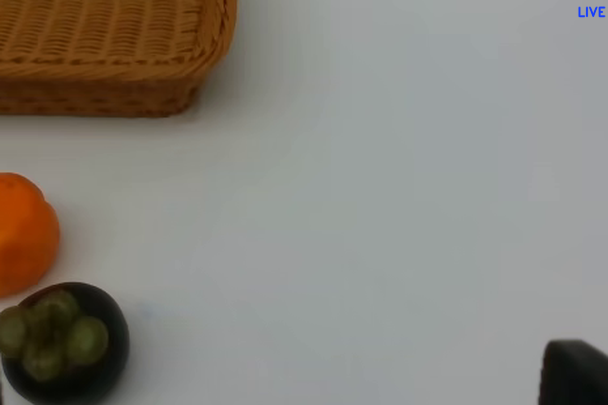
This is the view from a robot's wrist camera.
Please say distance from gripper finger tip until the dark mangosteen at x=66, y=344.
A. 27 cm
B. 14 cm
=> A
